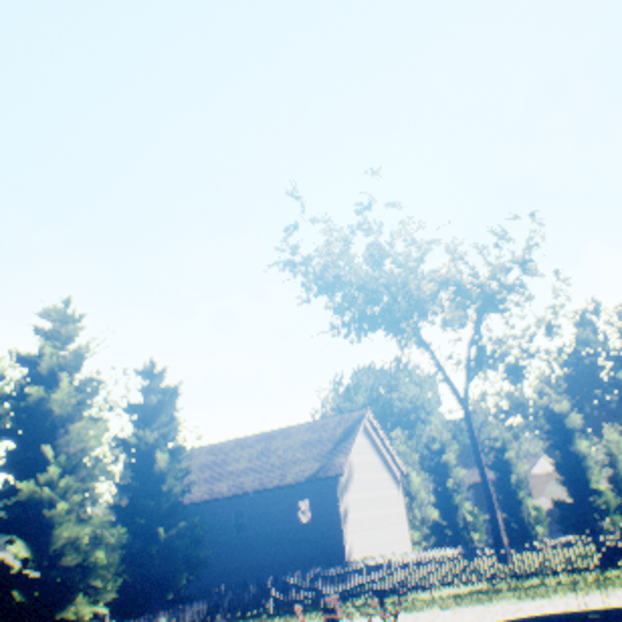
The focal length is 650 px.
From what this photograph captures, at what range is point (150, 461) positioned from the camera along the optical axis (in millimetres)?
34726

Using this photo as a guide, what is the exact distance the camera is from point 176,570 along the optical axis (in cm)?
3303

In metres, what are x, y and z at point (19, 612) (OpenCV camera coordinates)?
(-10.29, 10.34, 26.13)

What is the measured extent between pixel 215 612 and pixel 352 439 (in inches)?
663

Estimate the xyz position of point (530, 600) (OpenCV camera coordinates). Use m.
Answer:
(7.41, 9.32, 23.26)

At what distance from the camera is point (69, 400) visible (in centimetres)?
2871

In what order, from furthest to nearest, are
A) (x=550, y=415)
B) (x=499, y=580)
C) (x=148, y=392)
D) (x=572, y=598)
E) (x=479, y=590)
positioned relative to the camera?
(x=550, y=415), (x=148, y=392), (x=499, y=580), (x=479, y=590), (x=572, y=598)

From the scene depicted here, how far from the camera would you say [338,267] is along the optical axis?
42.8 m

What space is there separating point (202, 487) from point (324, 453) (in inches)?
381

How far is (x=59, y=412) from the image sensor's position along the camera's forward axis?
2798cm

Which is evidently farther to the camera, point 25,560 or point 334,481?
point 334,481

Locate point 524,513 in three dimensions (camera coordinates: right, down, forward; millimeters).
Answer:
(17761, 15995, 56164)

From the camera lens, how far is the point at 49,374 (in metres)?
29.3

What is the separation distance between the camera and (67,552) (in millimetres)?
27356

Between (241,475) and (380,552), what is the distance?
1075cm

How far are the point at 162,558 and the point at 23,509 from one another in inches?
301

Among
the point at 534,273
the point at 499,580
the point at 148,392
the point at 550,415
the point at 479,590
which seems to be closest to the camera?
the point at 479,590

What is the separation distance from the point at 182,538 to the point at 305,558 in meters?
12.0

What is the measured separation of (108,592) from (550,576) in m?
17.3

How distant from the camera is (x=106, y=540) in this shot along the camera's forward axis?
27.9 meters

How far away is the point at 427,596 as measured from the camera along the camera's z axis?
2906cm

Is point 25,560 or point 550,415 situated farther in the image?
point 550,415
